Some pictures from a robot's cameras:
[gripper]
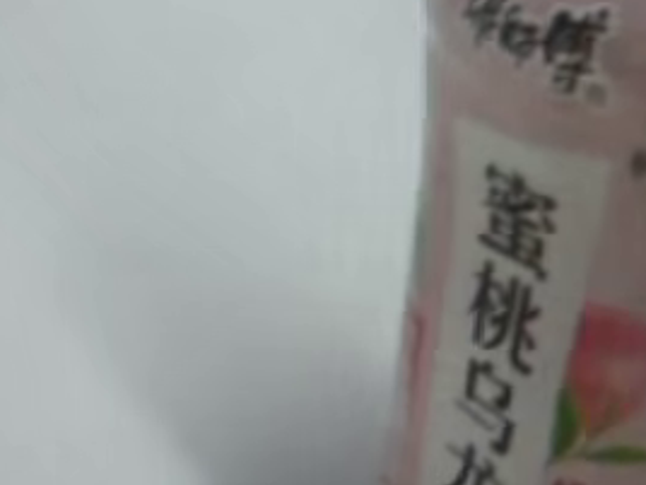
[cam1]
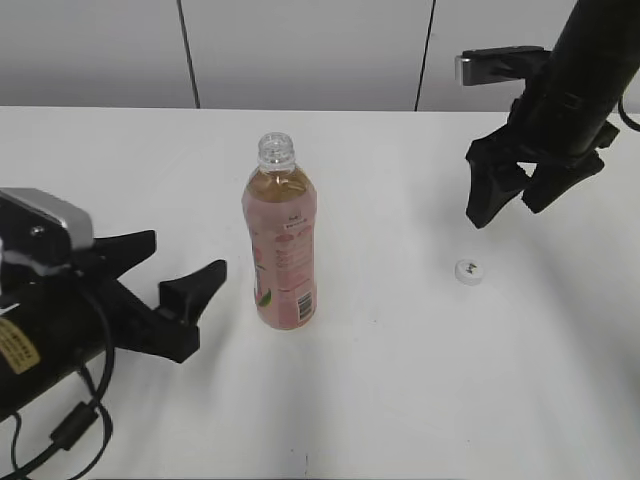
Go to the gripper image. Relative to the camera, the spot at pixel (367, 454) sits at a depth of 26.1cm.
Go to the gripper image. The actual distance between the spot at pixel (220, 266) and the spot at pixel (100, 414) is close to 5.9cm.
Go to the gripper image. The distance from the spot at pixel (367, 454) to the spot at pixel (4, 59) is 19.9cm.
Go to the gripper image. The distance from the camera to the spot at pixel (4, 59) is 38.4cm.
